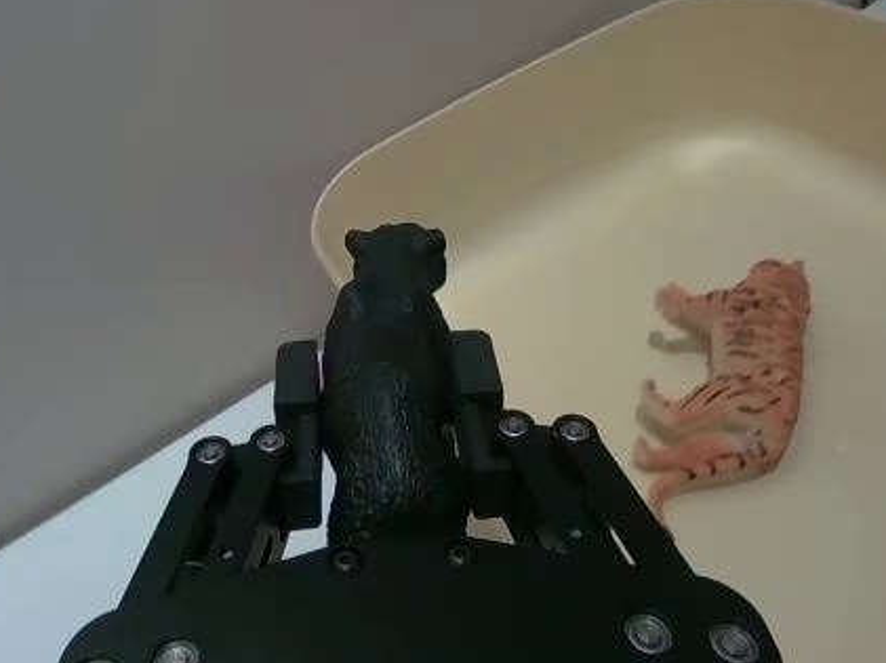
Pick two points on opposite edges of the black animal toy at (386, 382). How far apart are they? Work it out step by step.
Physical span ≈ 2.5 cm
Edges: (324, 386), (451, 379)
Span in the image = √((451 − 324)² + (386 − 379)²) = 127 px
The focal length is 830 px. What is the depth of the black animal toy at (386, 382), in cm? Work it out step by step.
Depth = focal length × physical span ÷ span in the image = 830 × 2.5 ÷ 127 = 16.3 cm
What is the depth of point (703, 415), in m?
0.294
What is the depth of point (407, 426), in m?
0.154
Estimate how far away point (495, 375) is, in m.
0.162
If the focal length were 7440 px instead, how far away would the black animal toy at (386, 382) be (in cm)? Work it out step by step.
Depth = focal length × physical span ÷ span in the image = 7440 × 2.5 ÷ 127 = 146.5 cm
